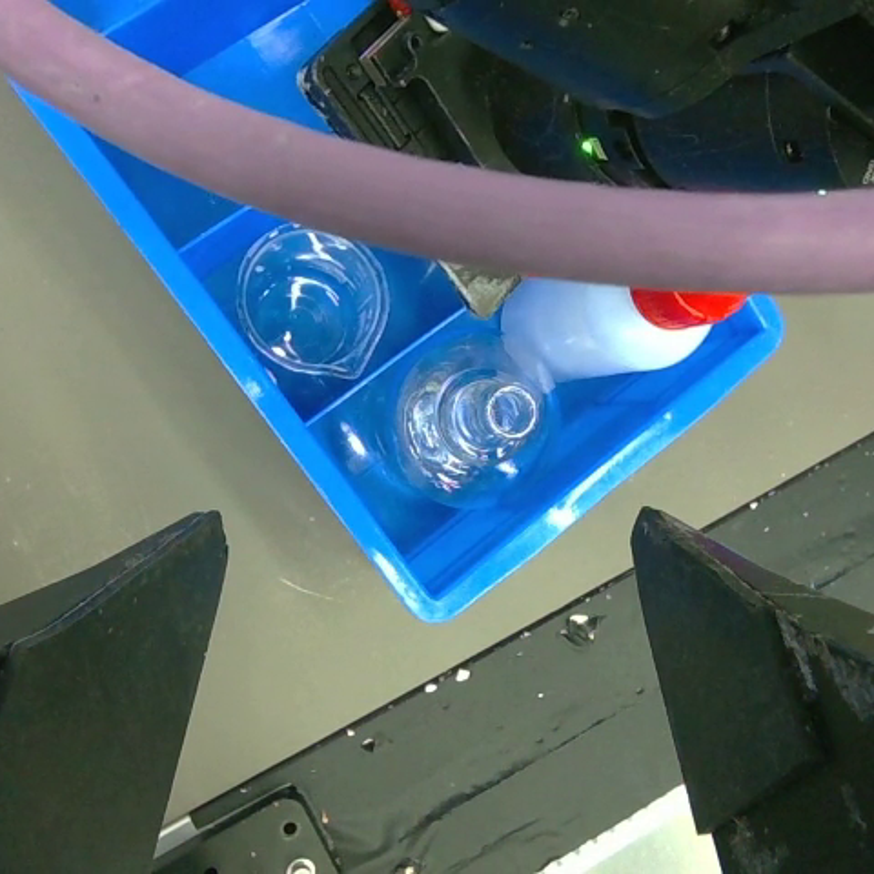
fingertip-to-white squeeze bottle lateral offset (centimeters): right by 7
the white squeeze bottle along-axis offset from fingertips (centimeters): 12
